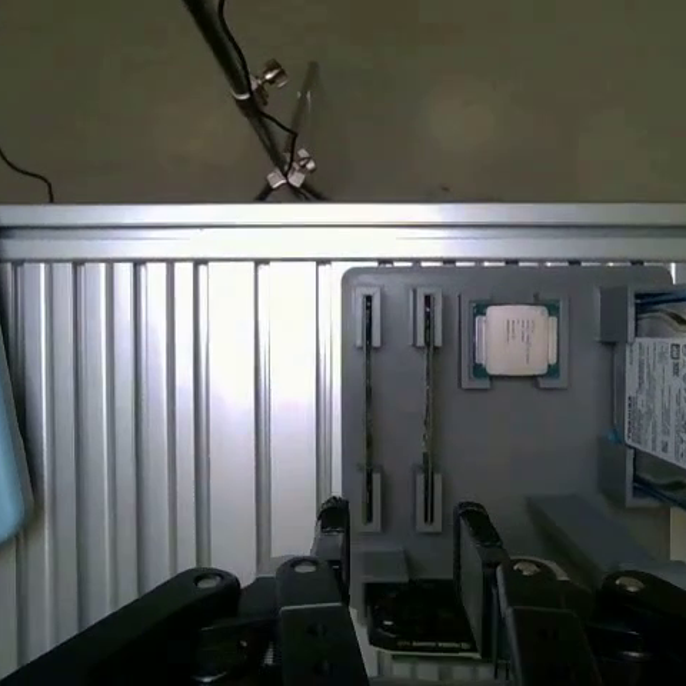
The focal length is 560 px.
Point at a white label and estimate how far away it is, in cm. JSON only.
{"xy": [662, 428], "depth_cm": 28.5}
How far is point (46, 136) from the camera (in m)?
1.211
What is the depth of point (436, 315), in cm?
32.7
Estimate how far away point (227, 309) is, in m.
0.359
